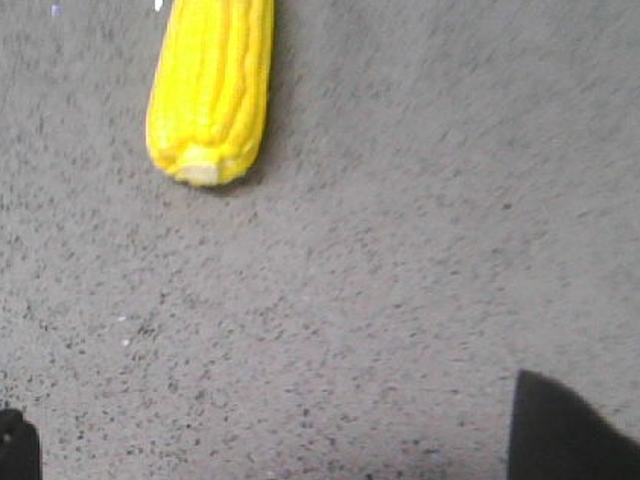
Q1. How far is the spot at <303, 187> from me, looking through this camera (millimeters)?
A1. Depth: 341 mm.

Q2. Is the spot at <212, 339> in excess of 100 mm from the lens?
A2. yes

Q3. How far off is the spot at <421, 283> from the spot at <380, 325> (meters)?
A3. 0.027 m or so.

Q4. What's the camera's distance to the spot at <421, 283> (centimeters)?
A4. That's 32.3 cm.

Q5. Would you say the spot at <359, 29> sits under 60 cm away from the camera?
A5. yes

